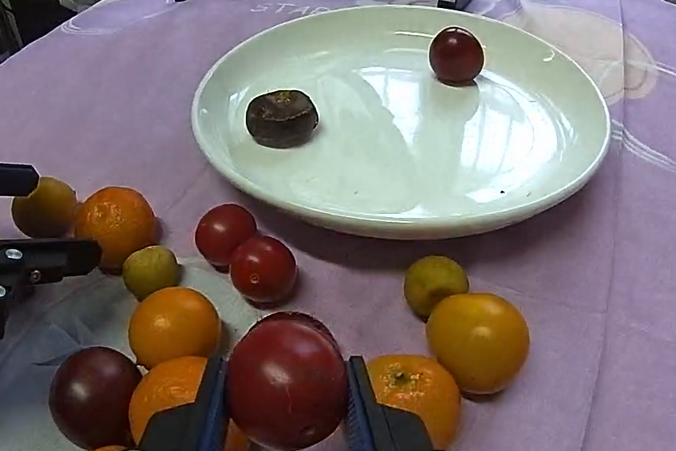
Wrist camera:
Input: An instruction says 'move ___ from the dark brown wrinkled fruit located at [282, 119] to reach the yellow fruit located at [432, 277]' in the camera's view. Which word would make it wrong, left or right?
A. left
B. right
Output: A.
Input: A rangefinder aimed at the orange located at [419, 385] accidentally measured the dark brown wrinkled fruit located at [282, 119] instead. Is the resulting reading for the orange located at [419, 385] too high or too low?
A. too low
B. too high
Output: B.
